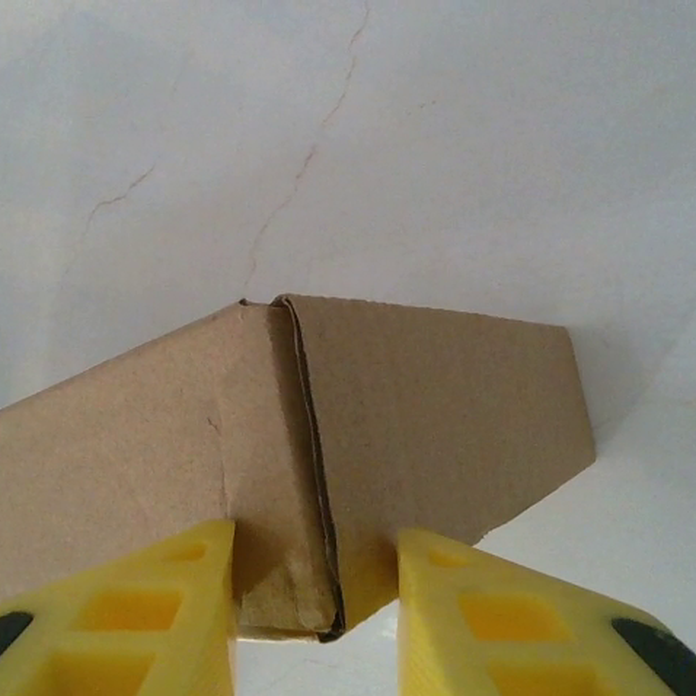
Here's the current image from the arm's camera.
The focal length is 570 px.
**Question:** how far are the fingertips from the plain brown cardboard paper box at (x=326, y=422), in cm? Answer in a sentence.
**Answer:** The gap between the jaw tips and the plain brown cardboard paper box at (x=326, y=422) is about 2.3 cm.

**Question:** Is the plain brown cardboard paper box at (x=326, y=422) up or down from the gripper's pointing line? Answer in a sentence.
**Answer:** In the gripper frame, pointing straight at the plain brown cardboard paper box at (x=326, y=422) requires the gripper to move up.

